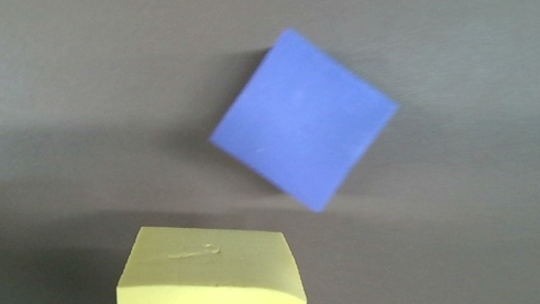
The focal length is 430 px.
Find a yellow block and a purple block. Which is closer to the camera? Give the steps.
Yellow block: pixel (208, 296), depth ≈ 13.4 cm
Purple block: pixel (304, 120), depth ≈ 18.8 cm
Comparison: 13.4 < 18.8
Answer: yellow block
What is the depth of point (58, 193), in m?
0.255
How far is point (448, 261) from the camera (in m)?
0.257
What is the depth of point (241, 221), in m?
0.256
